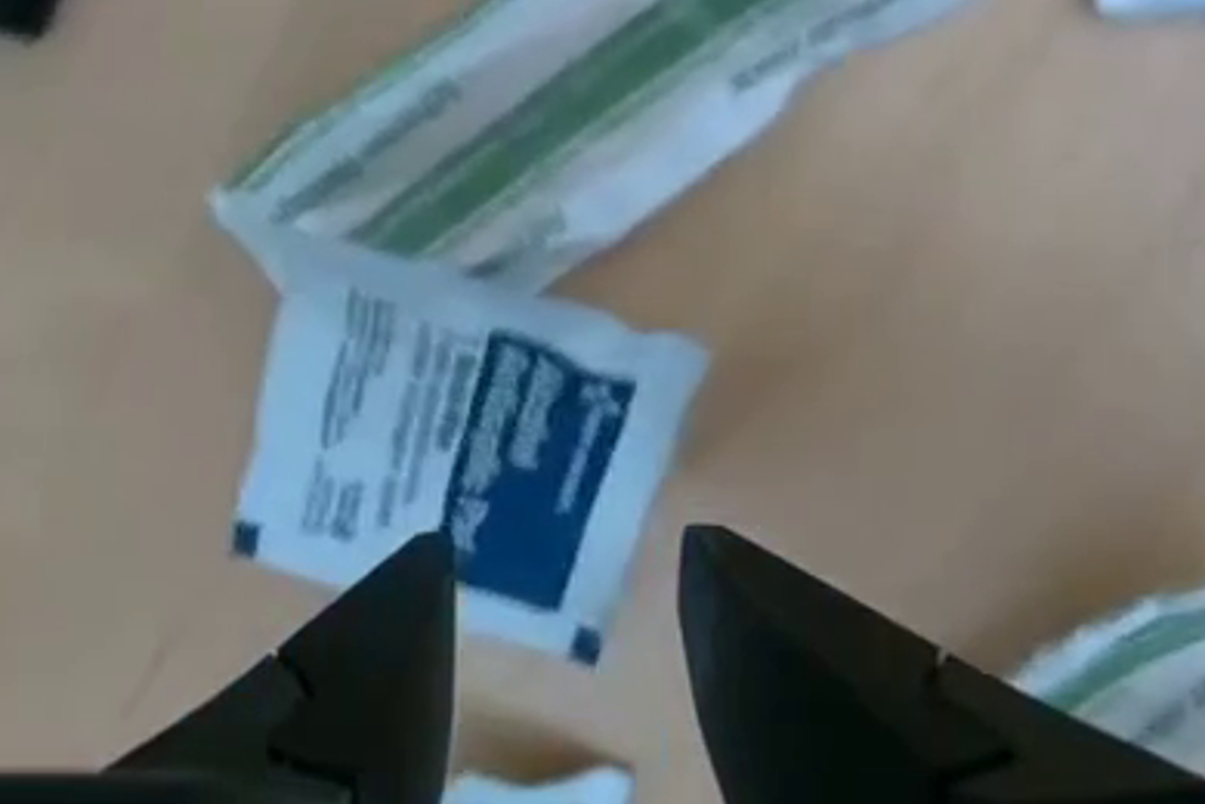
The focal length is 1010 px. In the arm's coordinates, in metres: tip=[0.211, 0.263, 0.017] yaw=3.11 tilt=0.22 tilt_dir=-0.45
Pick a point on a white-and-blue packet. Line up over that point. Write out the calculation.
White-and-blue packet: at (465, 437)
Going straight down, the gripper lands at: (580, 508)
Offset right in the picture ~ -0.014 m
Offset up in the picture ~ 0.009 m
Picture right, in the arm's axes = (cos(yaw), sin(yaw)) = (cos(3.11), sin(3.11)) = (-1.000, 0.032)
Picture up, in the arm's axes = (-sin(yaw), cos(yaw)) = (-0.032, -1.000)
Move = offset right * picture right + offset up * picture up = -0.014 * (-1.000, 0.032) + 0.009 * (-0.032, -1.000) = (0.014, -0.009) m
Target = tip + move = (0.211, 0.263) + (0.014, -0.009) = (0.225, 0.254) m
Length of the move = sqrt(0.014**2 + (-0.009)**2) = 0.017 m
Lined up before moving (within 0.02 m)? 0.017 < 0.02, so yes
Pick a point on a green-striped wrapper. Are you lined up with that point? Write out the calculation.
Green-striped wrapper: at (634, 32)
Going straight down, the gripper lands at: (580, 508)
Offset right in the picture ~ 0.004 m
Offset up in the picture ~ 0.056 m
Picture right, in the arm's axes = (cos(yaw), sin(yaw)) = (cos(3.11), sin(3.11)) = (-1.000, 0.032)
Picture up, in the arm's axes = (-sin(yaw), cos(yaw)) = (-0.032, -1.000)
Move = offset right * picture right + offset up * picture up = 0.004 * (-1.000, 0.032) + 0.056 * (-0.032, -1.000) = (-0.006, -0.056) m
Target = tip + move = (0.211, 0.263) + (-0.006, -0.056) = (0.205, 0.207) m
Length of the move = sqrt((-0.006)**2 + (-0.056)**2) = 0.056 m
Lined up (within 0.02 m)? 0.056 >= 0.02, so no
